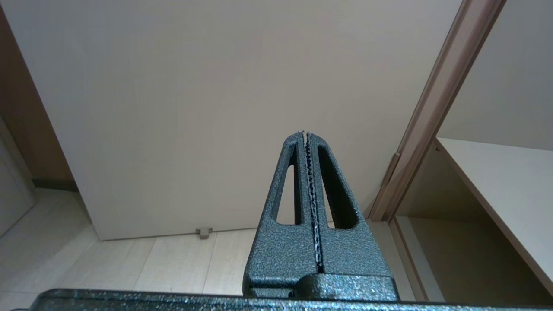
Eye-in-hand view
From the camera, how far is the spot at (14,79)? Reply in plain English.
It's roughly 83.0 cm from the lens.
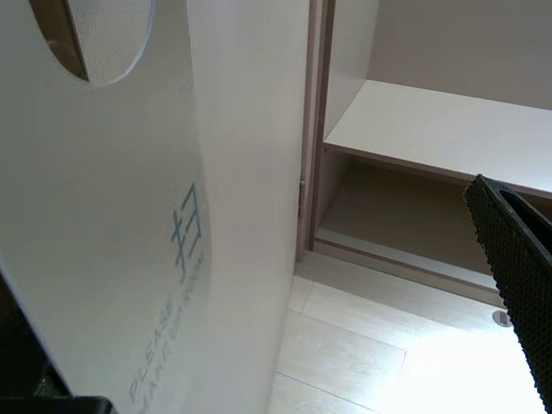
From the camera, how far is the spot at (367,30)? Reply in plain English.
It's roughly 119.8 cm from the lens.
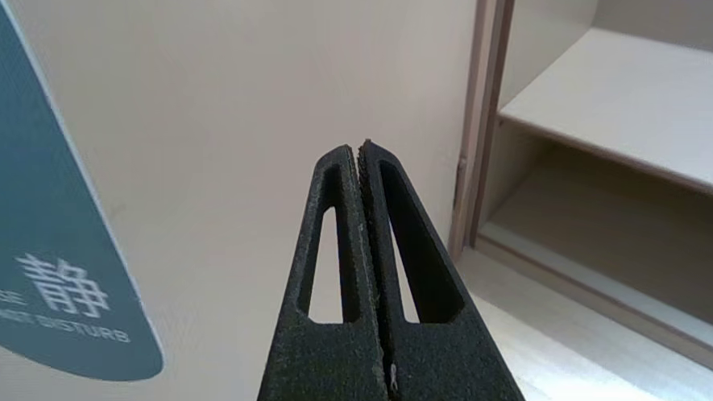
From the camera, how far is the spot at (609,366)? Reply in plain English.
It's roughly 105.2 cm from the lens.
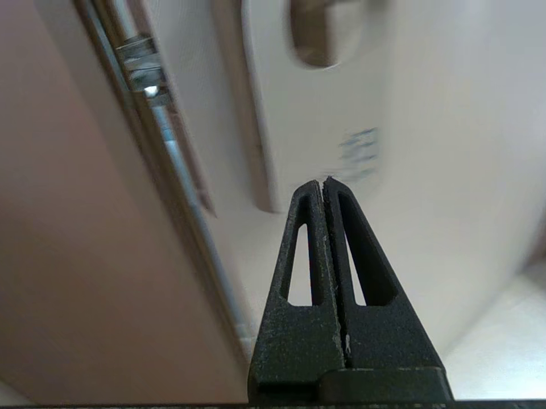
From the camera, how far is the spot at (82,168)? Reply in plain English.
It's roughly 48.9 cm from the lens.
